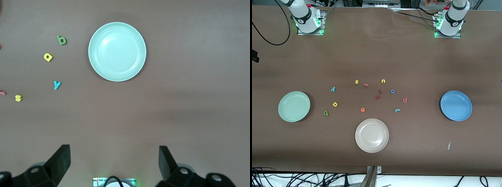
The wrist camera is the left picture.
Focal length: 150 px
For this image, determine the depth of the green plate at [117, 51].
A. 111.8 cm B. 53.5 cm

B. 53.5 cm

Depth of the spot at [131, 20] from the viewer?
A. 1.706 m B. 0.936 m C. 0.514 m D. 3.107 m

C. 0.514 m

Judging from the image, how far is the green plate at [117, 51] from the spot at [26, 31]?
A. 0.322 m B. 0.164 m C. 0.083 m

A. 0.322 m

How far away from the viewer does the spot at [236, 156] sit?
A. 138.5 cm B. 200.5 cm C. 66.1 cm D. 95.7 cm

C. 66.1 cm

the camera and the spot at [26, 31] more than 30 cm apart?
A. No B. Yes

B. Yes

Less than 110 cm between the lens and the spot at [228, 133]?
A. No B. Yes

B. Yes

